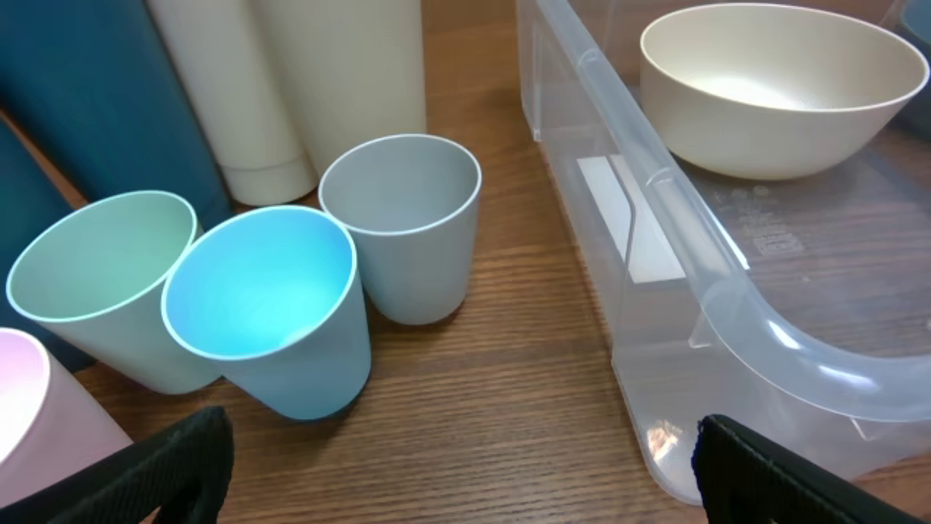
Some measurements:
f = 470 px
Is the Euclidean distance from the gripper fingertips to the container @ (780,354) greater than 5.2 inches?
1) Yes
2) No
2

Pick right or left: which side of the white bowl @ (777,82) is the gripper on in the image?
1) left
2) right
1

To increase the distance from the white bowl @ (777,82), which vertical direction in the image should the gripper take?
1) down
2) up
1

Look at the container @ (780,354). Is the white bowl @ (777,82) closer to the camera than that, or farther?
1) closer
2) farther
2

